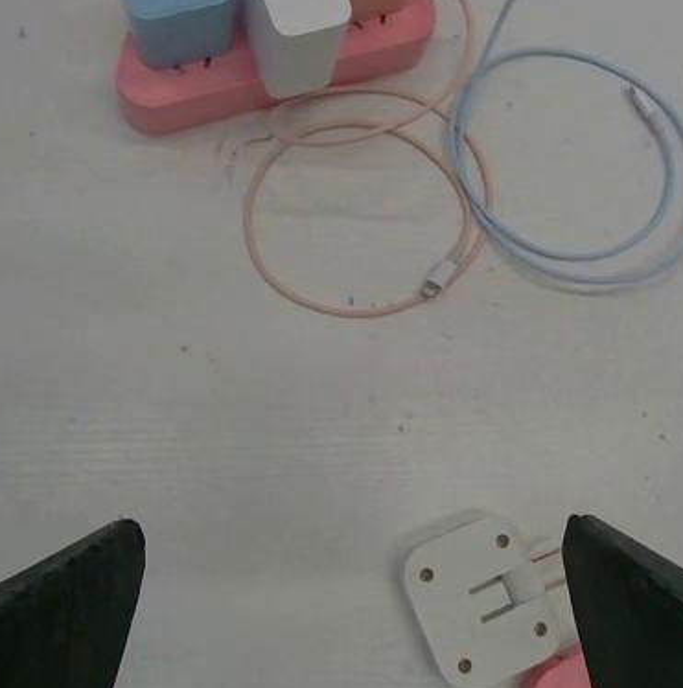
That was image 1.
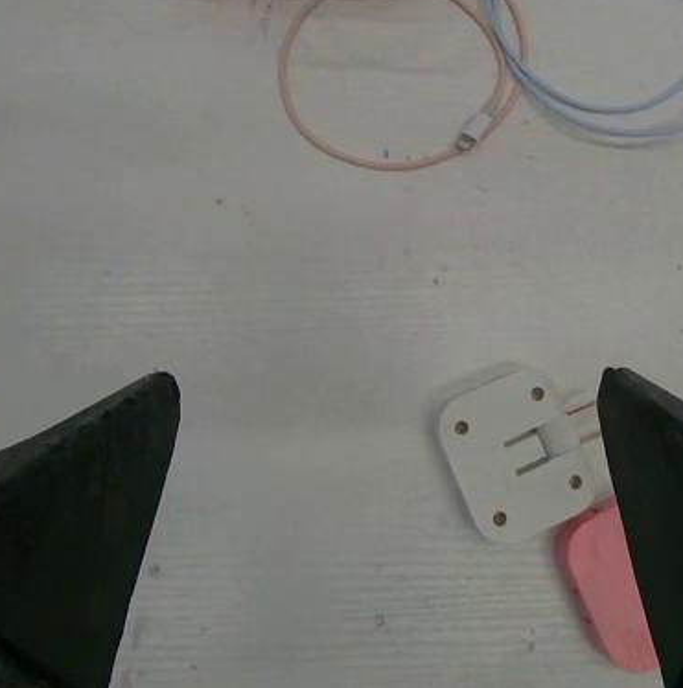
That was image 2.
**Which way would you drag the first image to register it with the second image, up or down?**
up

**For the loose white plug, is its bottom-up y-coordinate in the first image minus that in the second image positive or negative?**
negative

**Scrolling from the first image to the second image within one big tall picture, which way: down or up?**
down

